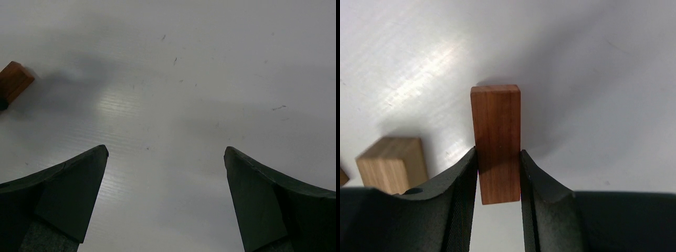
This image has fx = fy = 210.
1. How far off is the surface at 577,237 from whoever took this picture?
3.4 centimetres
2. How far off is the reddish-brown wooden cuboid at 495,131 from whoever took this picture?
13.0 centimetres
3. How far off is the tan cube at 392,164 from whoever took this picture?
12.7 centimetres
